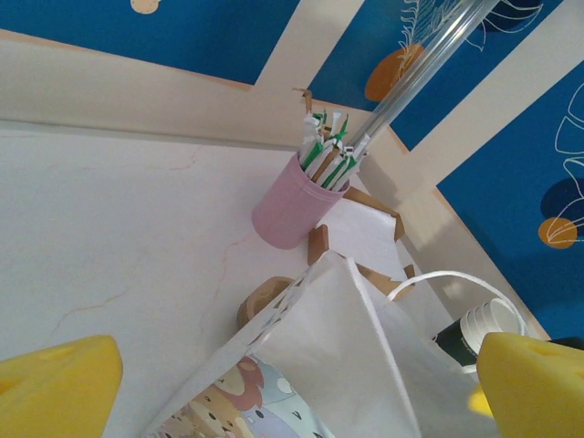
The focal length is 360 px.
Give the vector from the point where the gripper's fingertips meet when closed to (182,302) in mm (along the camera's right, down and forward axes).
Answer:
(-149, 78, 389)

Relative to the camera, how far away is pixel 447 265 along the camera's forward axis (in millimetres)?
846

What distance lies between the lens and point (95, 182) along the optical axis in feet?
1.719

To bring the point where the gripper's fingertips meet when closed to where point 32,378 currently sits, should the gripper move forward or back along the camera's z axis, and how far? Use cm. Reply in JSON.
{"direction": "back", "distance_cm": 2.4}

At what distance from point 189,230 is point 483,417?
0.463 meters

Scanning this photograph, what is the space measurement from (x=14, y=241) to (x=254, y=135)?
50.4cm

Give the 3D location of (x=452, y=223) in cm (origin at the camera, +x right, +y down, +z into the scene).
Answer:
(37.2, 1.1, 83.2)

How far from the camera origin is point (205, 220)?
590mm

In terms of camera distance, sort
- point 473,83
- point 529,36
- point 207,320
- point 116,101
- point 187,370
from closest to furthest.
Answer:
point 187,370, point 207,320, point 116,101, point 529,36, point 473,83

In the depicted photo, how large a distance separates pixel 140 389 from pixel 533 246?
0.737 metres

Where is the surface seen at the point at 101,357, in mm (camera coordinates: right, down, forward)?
(-46, 34, 87)

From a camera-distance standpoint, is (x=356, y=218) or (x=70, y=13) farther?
(x=356, y=218)

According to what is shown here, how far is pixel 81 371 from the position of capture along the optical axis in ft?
0.259

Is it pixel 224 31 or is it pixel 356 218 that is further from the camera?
pixel 356 218

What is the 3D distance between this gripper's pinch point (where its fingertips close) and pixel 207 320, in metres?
0.421

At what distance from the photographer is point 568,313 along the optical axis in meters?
0.674

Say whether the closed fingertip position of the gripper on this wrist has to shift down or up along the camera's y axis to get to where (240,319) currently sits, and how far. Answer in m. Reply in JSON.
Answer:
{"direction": "down", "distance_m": 0.095}

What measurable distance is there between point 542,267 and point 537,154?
224mm

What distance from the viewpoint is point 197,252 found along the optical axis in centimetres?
54.4

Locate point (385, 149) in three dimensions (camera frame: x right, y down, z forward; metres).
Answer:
(0.248, -0.185, 0.957)

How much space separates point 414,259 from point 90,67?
2.585 ft

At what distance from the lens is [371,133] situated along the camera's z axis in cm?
96.8

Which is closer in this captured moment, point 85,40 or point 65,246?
point 65,246

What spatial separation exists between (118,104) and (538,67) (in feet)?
2.569

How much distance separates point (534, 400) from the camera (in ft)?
0.240

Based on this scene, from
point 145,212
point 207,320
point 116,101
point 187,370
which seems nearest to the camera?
point 187,370

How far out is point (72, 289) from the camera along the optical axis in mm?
419
